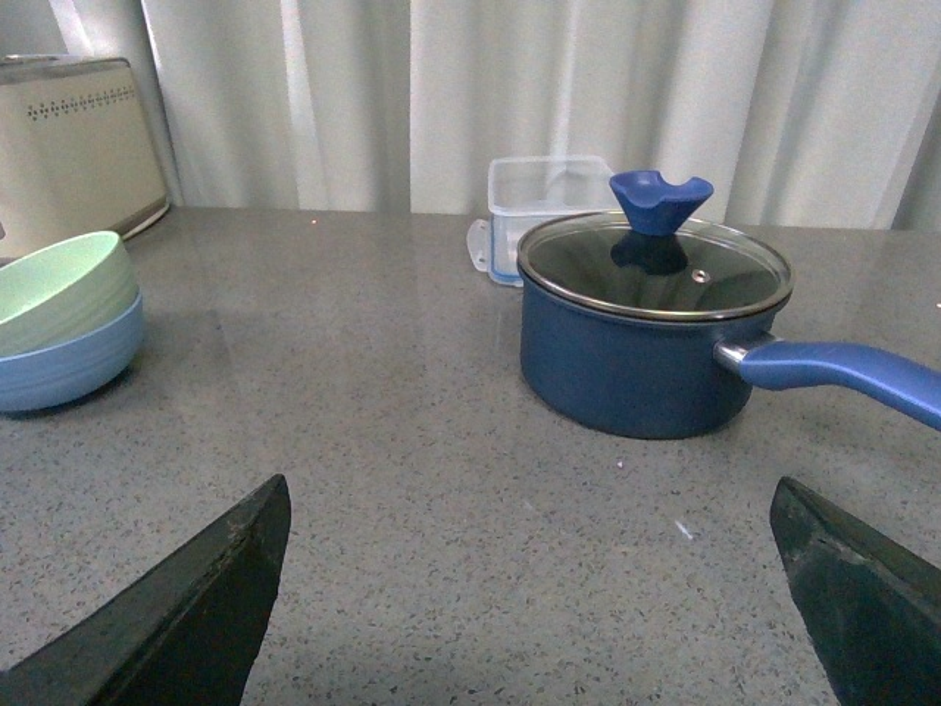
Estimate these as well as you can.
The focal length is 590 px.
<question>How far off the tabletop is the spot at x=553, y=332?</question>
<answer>0.060 metres</answer>
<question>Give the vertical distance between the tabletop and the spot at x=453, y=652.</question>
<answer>0.000 metres</answer>
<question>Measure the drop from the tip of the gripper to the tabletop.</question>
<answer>0.153 metres</answer>
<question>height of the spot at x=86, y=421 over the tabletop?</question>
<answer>0.000 metres</answer>
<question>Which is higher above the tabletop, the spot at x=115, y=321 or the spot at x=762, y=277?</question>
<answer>the spot at x=762, y=277</answer>
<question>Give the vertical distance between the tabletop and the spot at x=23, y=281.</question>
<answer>0.055 metres</answer>
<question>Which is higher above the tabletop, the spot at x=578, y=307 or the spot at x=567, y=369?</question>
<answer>the spot at x=578, y=307</answer>
